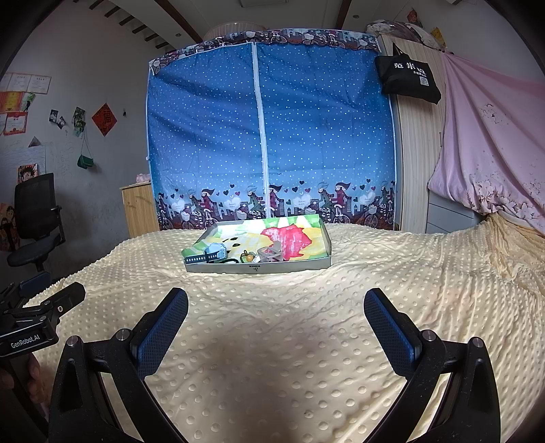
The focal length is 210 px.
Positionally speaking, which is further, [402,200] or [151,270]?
[402,200]

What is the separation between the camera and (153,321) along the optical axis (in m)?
0.07

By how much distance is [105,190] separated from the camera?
1812 millimetres

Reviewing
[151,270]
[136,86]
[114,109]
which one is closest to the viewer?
[151,270]

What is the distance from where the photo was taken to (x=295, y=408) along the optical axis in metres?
0.17

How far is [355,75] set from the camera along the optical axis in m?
0.89

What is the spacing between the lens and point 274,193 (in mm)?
1101

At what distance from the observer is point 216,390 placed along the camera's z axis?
0.18 metres

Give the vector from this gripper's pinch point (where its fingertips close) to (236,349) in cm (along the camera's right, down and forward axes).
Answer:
(-5.3, 12.8, 12.3)

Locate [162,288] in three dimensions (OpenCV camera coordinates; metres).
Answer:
(-0.227, 0.121, 0.374)

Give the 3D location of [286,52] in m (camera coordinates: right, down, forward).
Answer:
(0.073, -1.046, 0.910)

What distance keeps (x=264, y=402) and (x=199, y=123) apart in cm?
127.3

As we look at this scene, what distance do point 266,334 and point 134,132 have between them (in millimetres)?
2985

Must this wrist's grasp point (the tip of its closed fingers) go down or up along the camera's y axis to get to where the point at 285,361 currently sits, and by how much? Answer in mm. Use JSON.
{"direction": "down", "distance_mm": 133}

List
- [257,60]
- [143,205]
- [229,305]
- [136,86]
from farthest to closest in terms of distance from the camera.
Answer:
[136,86]
[143,205]
[257,60]
[229,305]

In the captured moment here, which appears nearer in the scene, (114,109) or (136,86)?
(114,109)

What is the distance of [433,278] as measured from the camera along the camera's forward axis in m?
0.33

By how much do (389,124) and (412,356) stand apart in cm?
128.7

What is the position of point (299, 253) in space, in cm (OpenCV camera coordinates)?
(6.3, 5.8, 51.6)

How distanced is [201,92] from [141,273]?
3.586 feet

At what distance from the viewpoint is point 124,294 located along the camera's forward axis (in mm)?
352

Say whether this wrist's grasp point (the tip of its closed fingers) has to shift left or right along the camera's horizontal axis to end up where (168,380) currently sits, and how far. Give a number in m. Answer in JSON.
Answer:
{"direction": "left", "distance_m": 0.135}

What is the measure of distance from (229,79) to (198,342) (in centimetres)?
124.4

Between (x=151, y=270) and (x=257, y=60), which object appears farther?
(x=257, y=60)

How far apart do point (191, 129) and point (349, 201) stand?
995 mm

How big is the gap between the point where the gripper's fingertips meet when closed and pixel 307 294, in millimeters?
266

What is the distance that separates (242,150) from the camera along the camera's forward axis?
1071 mm
